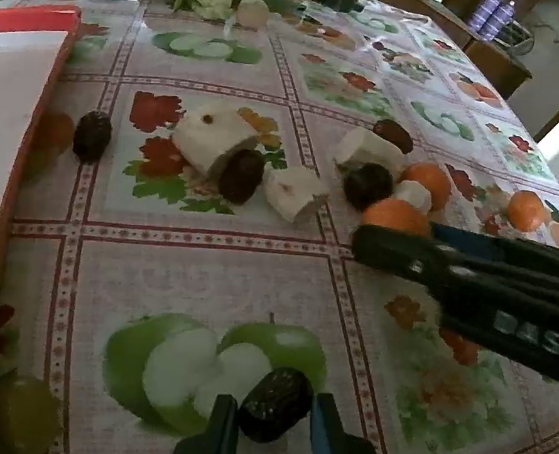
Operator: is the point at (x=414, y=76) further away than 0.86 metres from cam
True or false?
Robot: false
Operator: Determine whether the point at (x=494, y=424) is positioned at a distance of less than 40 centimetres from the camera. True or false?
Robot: true
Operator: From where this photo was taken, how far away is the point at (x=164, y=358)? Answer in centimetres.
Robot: It's about 13 centimetres away.
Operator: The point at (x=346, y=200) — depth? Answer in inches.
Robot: About 9 inches from the camera.
